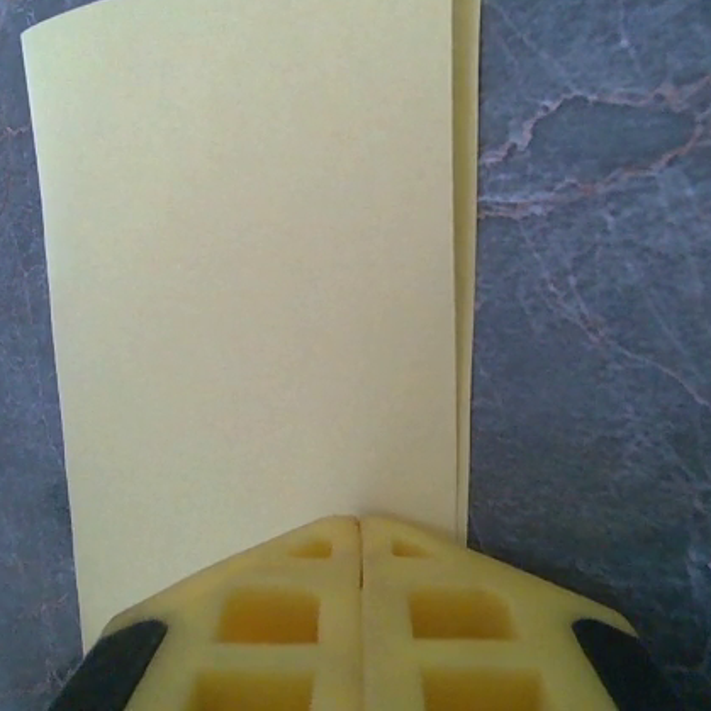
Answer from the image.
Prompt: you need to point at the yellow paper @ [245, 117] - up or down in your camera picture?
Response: up

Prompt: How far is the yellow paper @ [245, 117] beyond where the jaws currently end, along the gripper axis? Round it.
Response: 1 cm

